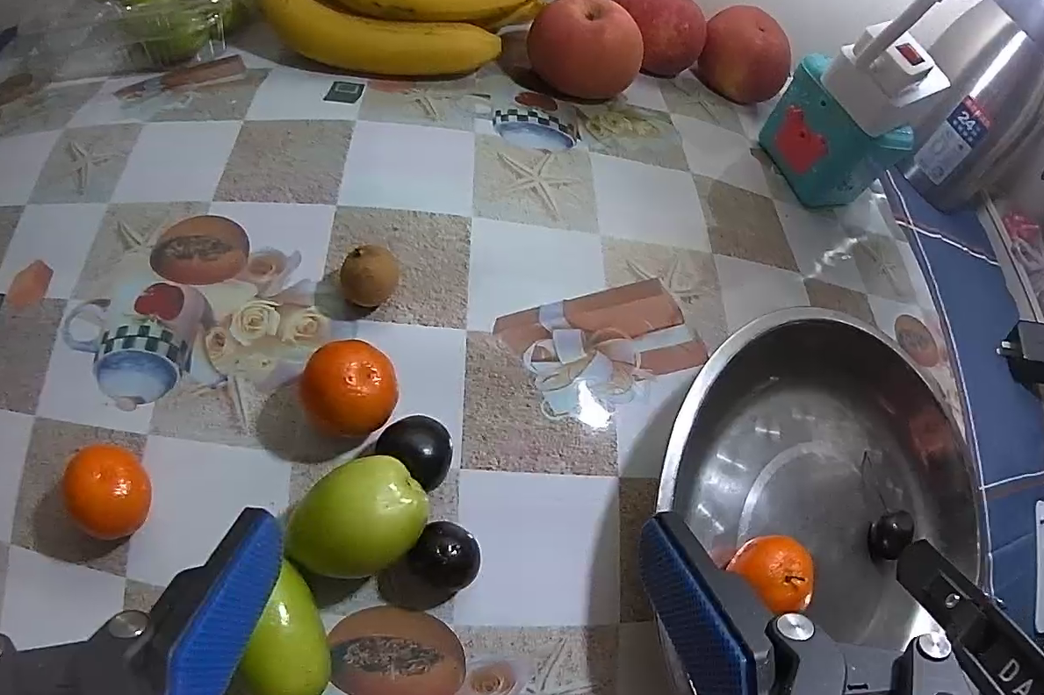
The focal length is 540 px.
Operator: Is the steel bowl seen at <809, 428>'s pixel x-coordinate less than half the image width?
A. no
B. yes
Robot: A
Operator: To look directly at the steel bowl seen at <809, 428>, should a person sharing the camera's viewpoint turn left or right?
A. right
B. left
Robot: A
